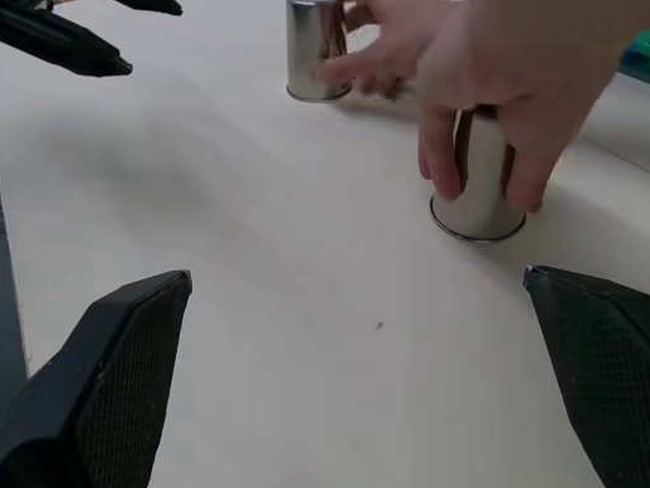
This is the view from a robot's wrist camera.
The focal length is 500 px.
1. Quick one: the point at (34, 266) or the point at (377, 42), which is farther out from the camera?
The point at (377, 42).
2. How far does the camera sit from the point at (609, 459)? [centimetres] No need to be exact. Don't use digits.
Eight centimetres.
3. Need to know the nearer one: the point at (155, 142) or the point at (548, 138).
The point at (548, 138).
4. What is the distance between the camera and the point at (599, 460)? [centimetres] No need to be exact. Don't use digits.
Eight centimetres.
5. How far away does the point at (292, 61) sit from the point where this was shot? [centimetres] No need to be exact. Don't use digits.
Forty-one centimetres.
